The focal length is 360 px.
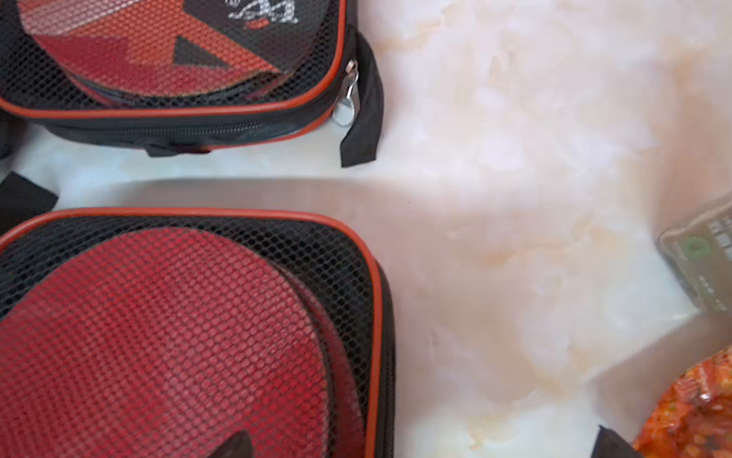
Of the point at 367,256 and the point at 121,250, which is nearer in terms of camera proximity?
the point at 367,256

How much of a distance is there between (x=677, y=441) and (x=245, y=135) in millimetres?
229

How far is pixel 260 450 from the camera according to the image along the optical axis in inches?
5.09

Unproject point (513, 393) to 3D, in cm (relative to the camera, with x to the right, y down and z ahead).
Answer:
(6.7, 6.9, 15.3)

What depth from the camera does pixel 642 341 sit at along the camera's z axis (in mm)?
151

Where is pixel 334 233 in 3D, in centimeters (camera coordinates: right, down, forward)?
(-1.2, 0.2, 15.3)

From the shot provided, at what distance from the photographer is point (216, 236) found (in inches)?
6.39

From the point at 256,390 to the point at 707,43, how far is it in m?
0.292

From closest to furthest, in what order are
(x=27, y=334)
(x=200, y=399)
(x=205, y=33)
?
(x=200, y=399) < (x=27, y=334) < (x=205, y=33)

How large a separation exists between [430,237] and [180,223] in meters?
0.111

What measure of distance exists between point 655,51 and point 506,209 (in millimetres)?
131

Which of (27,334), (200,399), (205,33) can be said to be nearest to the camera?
(200,399)

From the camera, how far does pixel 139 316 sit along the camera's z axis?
156 mm

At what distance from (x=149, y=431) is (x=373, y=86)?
0.533 feet

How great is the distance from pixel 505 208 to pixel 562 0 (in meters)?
0.134

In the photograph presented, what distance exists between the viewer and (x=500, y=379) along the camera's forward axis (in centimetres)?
15.5

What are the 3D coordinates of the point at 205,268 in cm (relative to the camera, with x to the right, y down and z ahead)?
(-6.3, 1.5, 15.7)

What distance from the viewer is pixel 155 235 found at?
0.547ft

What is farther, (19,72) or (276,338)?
(19,72)

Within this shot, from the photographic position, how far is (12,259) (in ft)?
0.557

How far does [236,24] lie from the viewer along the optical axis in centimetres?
19.2

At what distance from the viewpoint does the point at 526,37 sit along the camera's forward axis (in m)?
0.209

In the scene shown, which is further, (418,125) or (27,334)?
(418,125)
